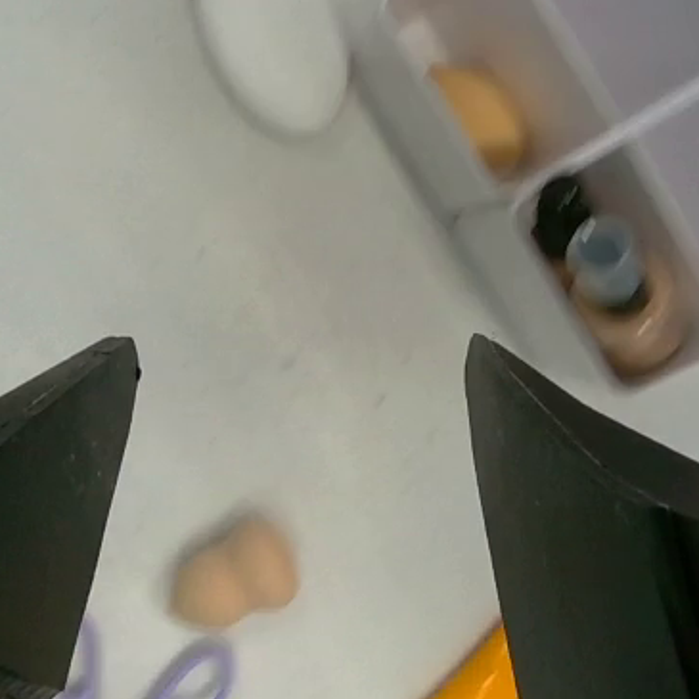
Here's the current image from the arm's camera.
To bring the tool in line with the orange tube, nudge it right.
